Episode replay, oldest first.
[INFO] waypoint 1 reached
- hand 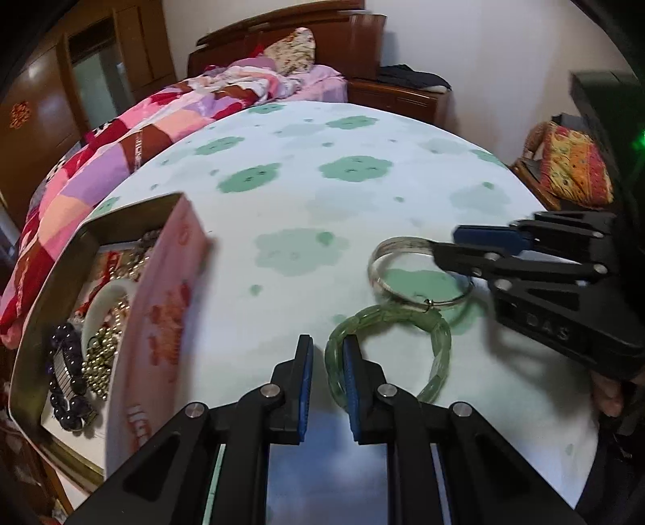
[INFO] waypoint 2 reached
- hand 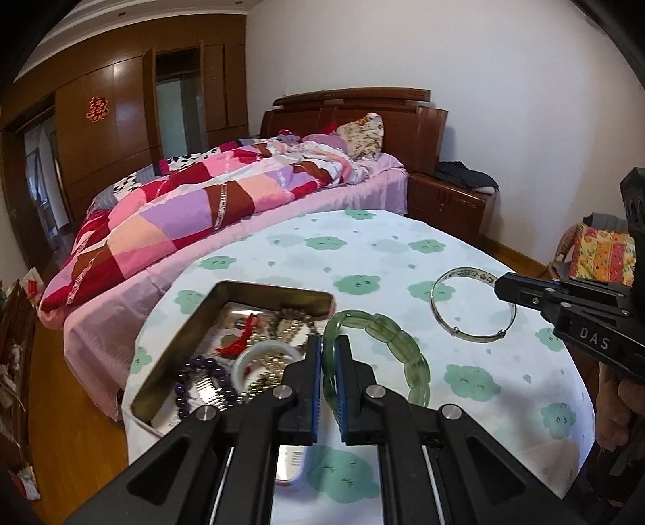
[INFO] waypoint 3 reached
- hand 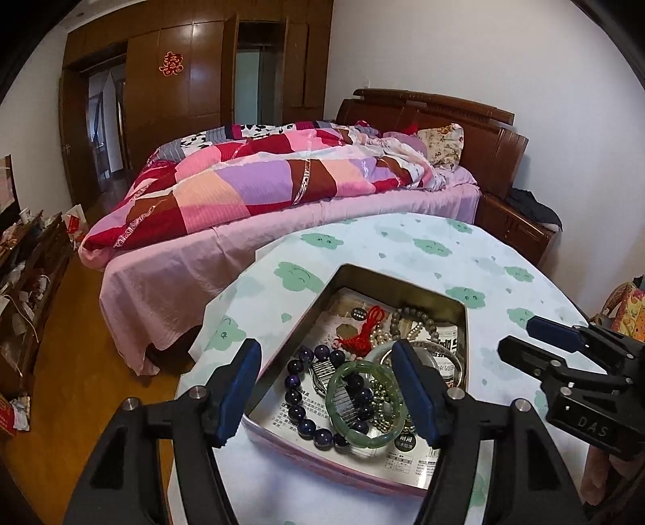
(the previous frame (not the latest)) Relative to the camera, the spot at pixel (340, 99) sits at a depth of 67.1 inches.
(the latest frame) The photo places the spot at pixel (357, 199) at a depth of 37.0 inches.
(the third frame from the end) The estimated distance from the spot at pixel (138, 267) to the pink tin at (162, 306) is 3.1 inches.
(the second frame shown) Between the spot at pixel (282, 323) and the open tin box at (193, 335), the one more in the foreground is the open tin box at (193, 335).
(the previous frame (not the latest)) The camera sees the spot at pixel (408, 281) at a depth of 13.9 inches.
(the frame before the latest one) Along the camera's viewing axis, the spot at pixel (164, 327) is 10.7 inches out.
